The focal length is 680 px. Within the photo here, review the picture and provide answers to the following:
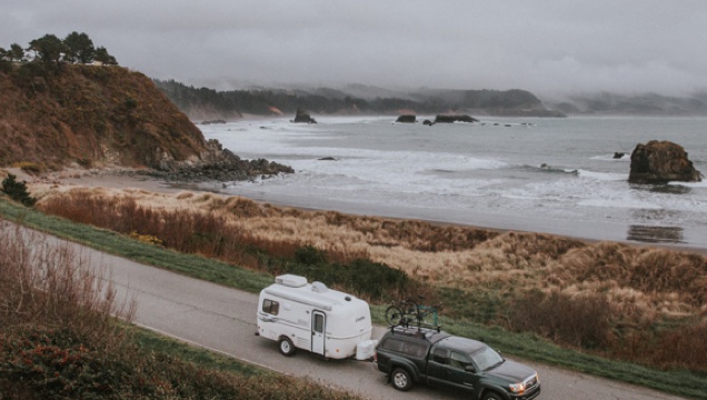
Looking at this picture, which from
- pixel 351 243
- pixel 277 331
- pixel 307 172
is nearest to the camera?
pixel 277 331

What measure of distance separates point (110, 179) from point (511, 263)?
46.9 metres

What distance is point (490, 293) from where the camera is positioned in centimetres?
2192

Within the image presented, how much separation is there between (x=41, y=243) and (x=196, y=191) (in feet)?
140

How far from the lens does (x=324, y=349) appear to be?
44.6 ft

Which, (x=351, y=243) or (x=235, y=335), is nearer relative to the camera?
(x=235, y=335)

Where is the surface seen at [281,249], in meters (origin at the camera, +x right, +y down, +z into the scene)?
(-2.79, 1.95, 26.48)

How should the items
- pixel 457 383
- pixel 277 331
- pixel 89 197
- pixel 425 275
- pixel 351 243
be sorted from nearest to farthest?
pixel 457 383, pixel 277 331, pixel 425 275, pixel 351 243, pixel 89 197

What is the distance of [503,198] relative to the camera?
5025 centimetres

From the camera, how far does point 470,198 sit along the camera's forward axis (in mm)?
50431

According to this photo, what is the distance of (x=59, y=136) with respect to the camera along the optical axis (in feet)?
236

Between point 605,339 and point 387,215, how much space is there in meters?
26.3

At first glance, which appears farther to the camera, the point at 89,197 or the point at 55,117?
the point at 55,117

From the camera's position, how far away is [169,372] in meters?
8.54

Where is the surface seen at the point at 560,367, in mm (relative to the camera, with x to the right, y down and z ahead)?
(4284, 3458, 13774)

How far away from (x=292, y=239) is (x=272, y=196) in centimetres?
2322

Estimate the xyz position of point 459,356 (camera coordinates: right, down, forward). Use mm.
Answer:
(1918, 2821, 12083)

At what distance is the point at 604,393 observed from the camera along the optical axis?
12.5 metres

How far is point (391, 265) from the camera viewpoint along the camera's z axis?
84.1ft

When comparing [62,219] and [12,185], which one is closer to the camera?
[62,219]

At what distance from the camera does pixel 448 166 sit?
77029mm

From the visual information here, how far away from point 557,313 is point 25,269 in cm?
1289

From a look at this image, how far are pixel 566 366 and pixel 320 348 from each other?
5082mm
